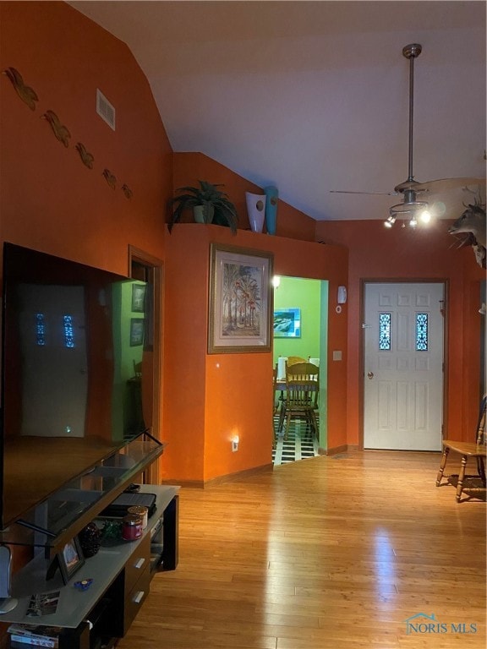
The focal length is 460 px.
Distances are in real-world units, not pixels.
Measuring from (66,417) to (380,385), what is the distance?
4.21 metres

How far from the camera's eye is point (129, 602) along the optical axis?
6.83ft

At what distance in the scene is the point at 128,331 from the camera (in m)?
2.47

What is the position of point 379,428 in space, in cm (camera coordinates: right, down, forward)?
(158, 122, 534)

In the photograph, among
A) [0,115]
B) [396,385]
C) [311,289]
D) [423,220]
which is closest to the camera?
[0,115]

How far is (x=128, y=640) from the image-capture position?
2113 mm

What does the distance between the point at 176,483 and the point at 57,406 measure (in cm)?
254

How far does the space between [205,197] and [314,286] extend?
3.51 m

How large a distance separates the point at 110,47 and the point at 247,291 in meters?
2.19

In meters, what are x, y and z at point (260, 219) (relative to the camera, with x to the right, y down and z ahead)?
(0.17, -1.03, 4.47)

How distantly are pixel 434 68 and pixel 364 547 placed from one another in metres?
3.32

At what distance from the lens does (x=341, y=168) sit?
14.6 ft

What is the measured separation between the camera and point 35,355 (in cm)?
161

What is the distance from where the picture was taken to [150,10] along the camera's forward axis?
262 centimetres

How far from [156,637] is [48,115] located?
2.44 meters

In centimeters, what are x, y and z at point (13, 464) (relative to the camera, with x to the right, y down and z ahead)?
(-74, 45, 148)

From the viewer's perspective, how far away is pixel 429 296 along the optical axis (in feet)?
17.4

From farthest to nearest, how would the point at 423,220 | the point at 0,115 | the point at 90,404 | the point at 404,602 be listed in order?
the point at 423,220
the point at 404,602
the point at 90,404
the point at 0,115

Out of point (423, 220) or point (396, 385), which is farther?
point (396, 385)

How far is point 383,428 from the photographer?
5332mm

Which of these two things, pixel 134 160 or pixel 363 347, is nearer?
pixel 134 160

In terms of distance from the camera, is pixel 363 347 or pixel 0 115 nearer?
pixel 0 115

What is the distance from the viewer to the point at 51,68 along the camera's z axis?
2084 mm
